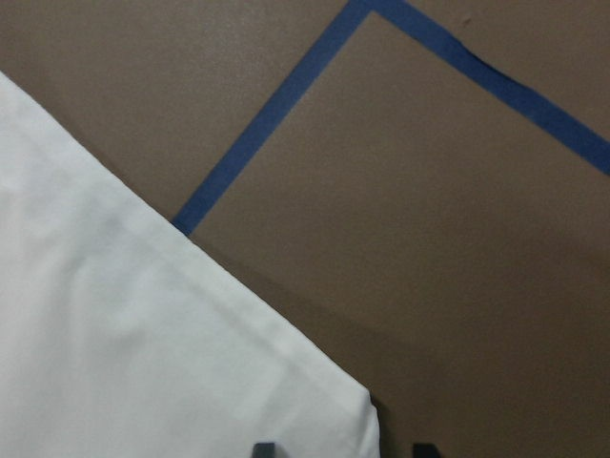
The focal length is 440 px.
Quick one: depth of pixel <193, 421>?
(A) 174 mm
(B) 284 mm
Answer:
(A)
Along the viewing direction, how far away is pixel <568, 52>?
(A) 46 mm
(B) 162 mm
(C) 86 mm
(D) 306 mm
Answer:
(B)
camera to pixel <62, 209> distance pls
(A) 302 mm
(B) 187 mm
(C) 116 mm
(D) 489 mm
Answer:
(B)
How far into the scene is pixel <117, 254>, counting from the camera?
(A) 181 mm
(B) 382 mm
Answer:
(A)
What's the distance from my viewpoint to pixel <174, 32>?
(A) 192 mm
(B) 108 mm
Answer:
(A)
Need depth of pixel <150, 323> from the camera.
(A) 179 mm
(B) 494 mm
(C) 297 mm
Answer:
(A)
